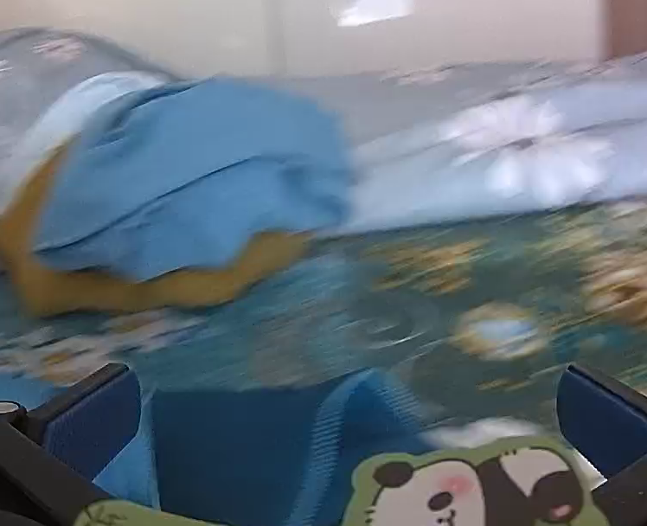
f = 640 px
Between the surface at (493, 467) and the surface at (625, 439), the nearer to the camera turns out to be the surface at (493, 467).
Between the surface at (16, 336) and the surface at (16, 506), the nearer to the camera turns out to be the surface at (16, 506).
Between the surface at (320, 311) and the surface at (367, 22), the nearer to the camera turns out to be the surface at (320, 311).
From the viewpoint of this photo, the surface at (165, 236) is 550 millimeters away.
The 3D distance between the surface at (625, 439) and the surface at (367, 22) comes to 1901 millimeters.
